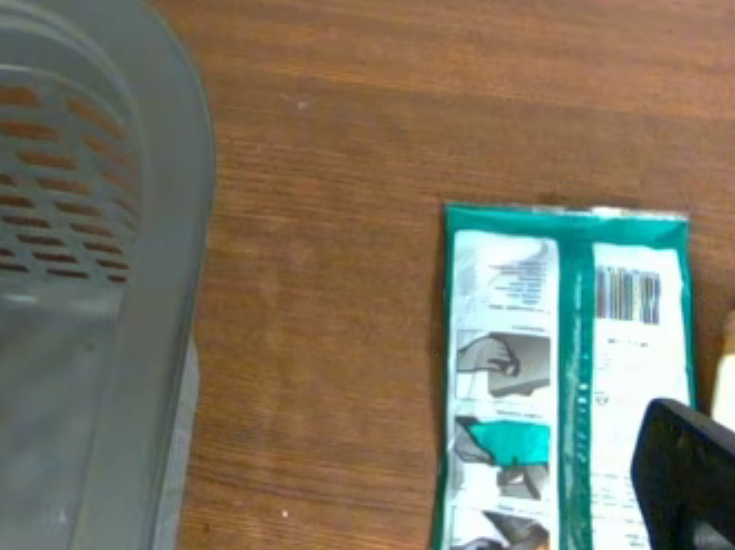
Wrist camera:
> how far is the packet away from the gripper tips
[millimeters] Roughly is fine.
370
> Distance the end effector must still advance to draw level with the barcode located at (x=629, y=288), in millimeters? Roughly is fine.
280
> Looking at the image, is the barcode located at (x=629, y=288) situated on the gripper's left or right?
right
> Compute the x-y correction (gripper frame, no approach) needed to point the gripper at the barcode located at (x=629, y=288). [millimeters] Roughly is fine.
200 right and 162 down
